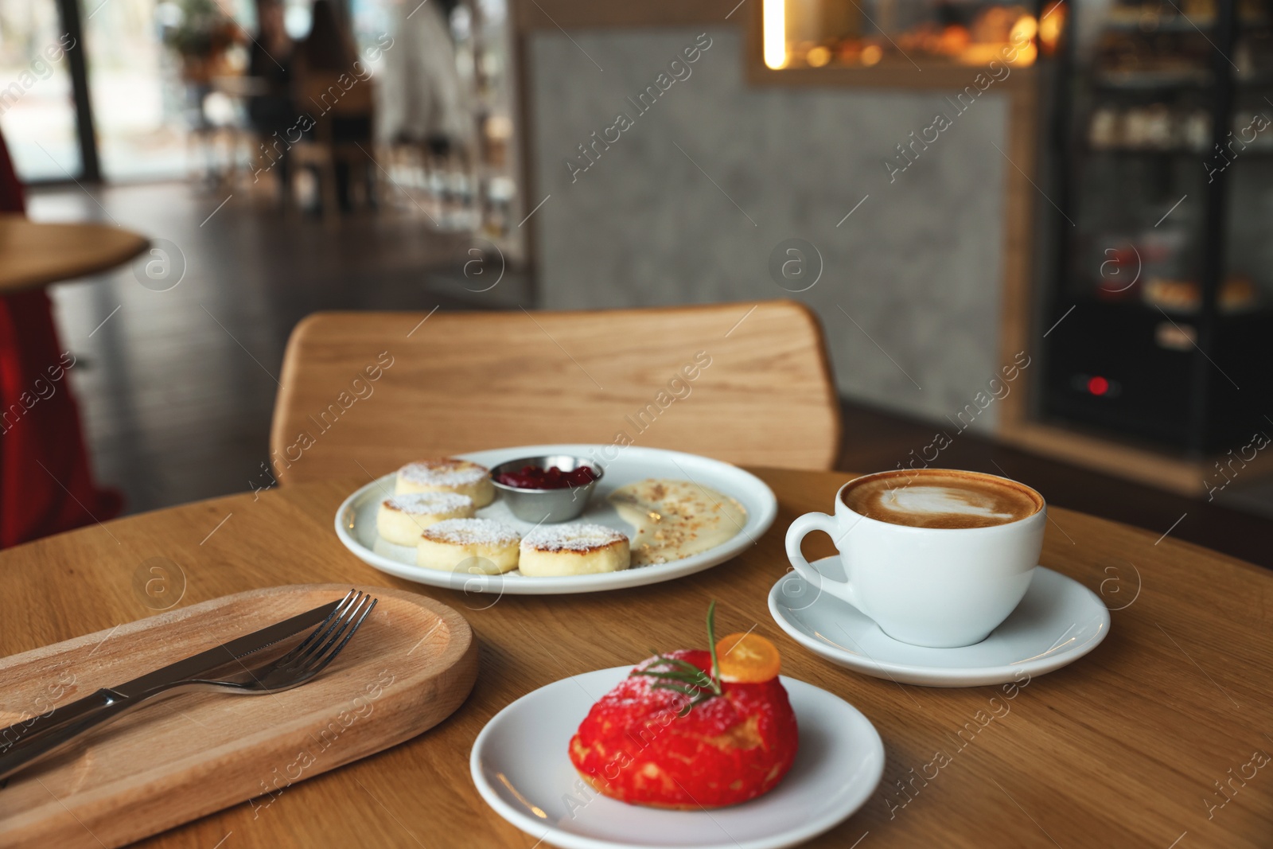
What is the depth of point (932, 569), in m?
0.618
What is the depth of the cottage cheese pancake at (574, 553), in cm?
73.2
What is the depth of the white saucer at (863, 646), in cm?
64.0
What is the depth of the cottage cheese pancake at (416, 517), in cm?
81.0
